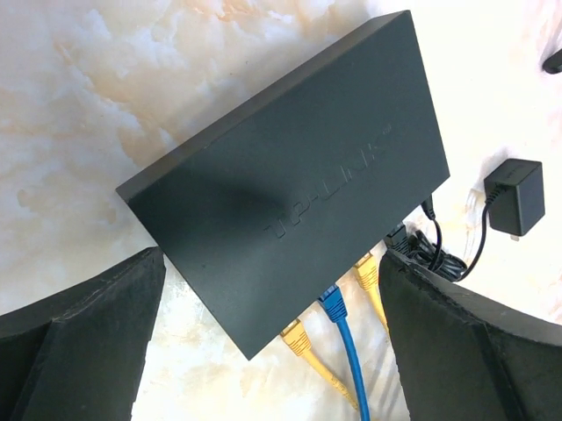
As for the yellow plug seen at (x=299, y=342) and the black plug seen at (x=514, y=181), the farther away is the black plug.
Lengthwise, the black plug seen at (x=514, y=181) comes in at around 6 centimeters.
